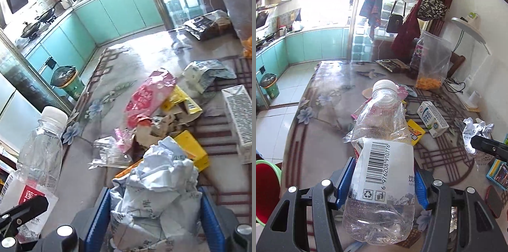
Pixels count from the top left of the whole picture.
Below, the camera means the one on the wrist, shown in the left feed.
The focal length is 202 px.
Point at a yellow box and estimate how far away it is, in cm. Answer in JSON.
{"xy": [194, 148], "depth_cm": 27.8}
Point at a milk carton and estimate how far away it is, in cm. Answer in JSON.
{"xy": [246, 122], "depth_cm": 25.0}
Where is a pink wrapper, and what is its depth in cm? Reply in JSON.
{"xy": [147, 99], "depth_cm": 33.2}
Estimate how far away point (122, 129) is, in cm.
39.4
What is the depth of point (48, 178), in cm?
18.4
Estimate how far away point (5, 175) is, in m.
1.632
